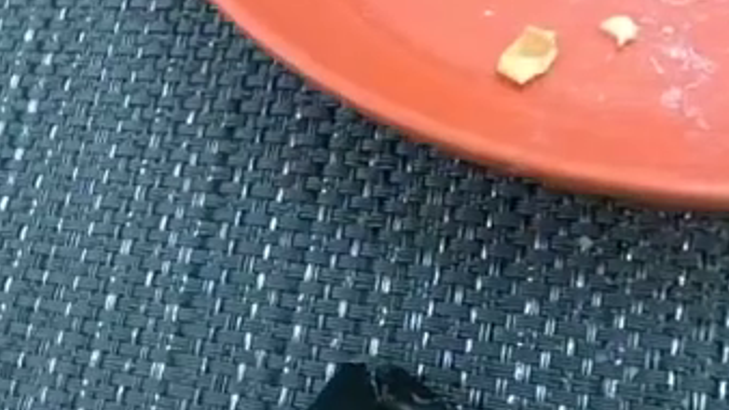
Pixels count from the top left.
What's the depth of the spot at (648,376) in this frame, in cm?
It's 9.3 centimeters away.
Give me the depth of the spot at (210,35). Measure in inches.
4.7 inches or so.
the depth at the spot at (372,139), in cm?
10.9 centimeters, roughly.
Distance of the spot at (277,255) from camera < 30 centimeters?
yes
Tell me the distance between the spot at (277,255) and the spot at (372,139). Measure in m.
Close to 0.023 meters.
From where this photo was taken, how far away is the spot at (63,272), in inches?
4.3 inches or so.
